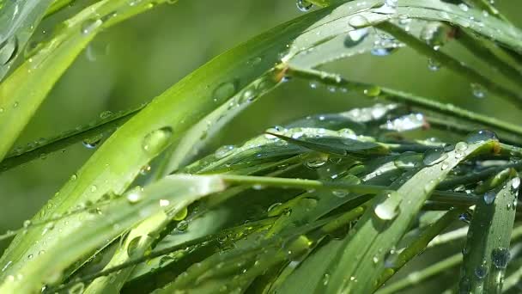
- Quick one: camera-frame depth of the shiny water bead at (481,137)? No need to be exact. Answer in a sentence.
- From the viewpoint of this photo, the shiny water bead at (481,137) is 15 centimetres away.
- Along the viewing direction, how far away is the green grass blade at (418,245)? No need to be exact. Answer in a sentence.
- In this image, the depth of the green grass blade at (418,245) is roughly 14 centimetres.
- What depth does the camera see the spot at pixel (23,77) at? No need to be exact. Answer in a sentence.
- Along the camera's viewing axis, the spot at pixel (23,77) is 14 centimetres out.
